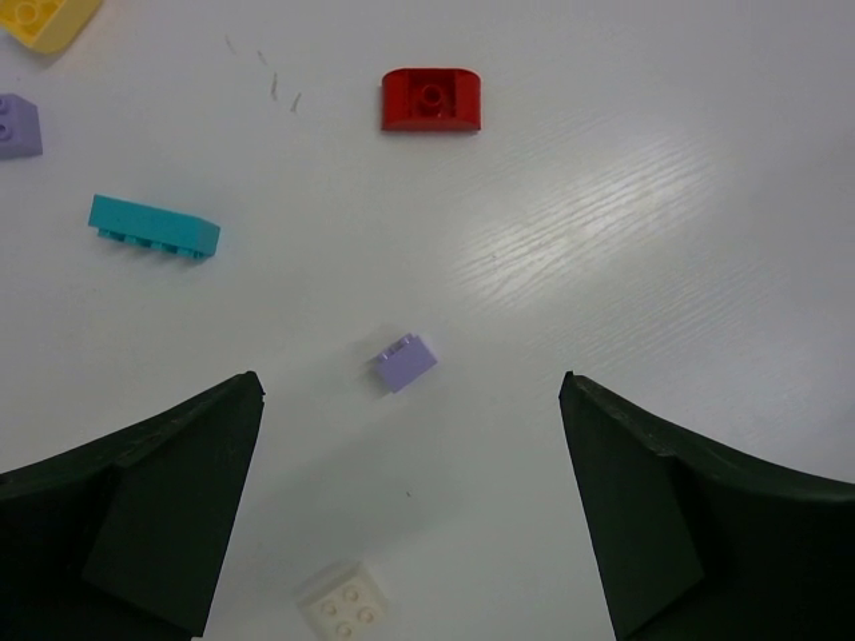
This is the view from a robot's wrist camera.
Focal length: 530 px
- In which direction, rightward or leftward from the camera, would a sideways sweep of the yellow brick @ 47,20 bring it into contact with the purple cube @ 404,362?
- rightward
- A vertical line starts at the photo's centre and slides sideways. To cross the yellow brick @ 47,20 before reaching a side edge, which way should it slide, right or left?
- left
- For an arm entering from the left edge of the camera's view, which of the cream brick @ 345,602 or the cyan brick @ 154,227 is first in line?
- the cyan brick
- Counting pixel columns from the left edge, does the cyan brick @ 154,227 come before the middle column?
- yes
